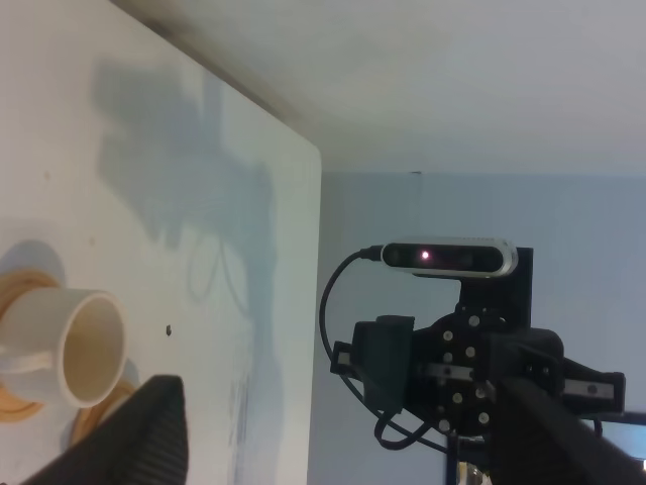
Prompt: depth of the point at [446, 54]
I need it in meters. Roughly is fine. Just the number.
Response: 0.52

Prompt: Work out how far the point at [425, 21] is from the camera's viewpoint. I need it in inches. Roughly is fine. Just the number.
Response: 18

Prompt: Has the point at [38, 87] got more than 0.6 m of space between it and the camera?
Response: no

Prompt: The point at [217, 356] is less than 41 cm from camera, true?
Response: no

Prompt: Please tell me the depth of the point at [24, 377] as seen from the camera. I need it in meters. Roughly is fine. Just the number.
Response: 0.28

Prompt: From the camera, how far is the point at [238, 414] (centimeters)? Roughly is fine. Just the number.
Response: 56

